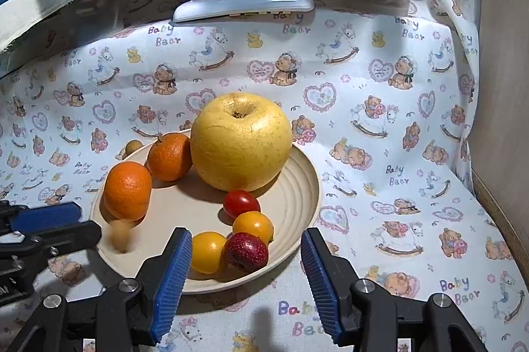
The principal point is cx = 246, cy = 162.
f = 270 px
Question: Camera-frame coordinates of the white remote (x right, y up, z backward), in centimeters?
Answer: (-1.1, 15.2, -22.3)

